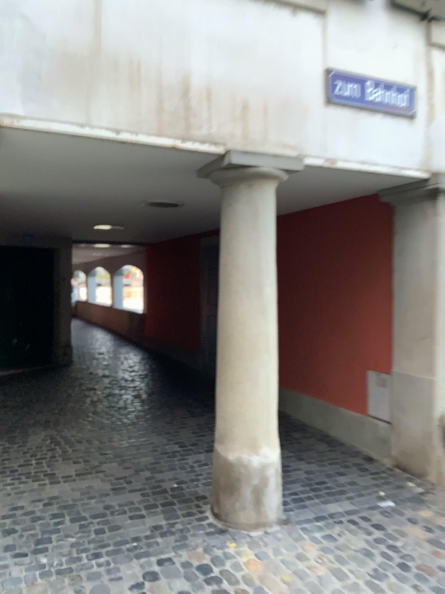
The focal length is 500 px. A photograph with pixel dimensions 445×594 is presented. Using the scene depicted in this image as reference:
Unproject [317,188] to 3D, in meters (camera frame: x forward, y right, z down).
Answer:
(3.93, 0.75, -0.81)

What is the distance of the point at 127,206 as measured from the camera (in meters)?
4.67

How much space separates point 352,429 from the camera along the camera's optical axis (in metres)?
4.47

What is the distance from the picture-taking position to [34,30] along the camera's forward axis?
240 centimetres

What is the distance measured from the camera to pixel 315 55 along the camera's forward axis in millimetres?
3090

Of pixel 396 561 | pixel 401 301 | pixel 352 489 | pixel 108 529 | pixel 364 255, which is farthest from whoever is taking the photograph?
pixel 364 255

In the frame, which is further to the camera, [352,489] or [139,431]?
[139,431]

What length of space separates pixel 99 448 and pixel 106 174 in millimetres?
2285

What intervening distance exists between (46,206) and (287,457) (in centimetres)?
307

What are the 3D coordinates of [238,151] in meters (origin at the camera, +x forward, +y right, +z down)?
(2.83, 0.10, -0.79)

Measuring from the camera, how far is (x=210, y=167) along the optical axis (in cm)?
295

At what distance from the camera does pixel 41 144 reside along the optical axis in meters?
2.63

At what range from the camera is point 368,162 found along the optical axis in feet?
10.7

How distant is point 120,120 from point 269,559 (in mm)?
2429

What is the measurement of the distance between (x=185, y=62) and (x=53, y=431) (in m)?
3.43

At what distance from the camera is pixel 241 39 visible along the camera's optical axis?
113 inches

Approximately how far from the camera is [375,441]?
4168mm

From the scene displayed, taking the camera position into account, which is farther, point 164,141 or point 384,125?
point 384,125

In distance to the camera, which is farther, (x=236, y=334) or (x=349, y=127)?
(x=349, y=127)

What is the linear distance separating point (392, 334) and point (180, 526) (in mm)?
2251

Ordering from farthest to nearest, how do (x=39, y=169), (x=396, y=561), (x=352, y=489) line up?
(x=352, y=489)
(x=39, y=169)
(x=396, y=561)

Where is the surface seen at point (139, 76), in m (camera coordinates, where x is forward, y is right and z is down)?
(2.62, -0.43, -1.12)

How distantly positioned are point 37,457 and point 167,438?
110cm
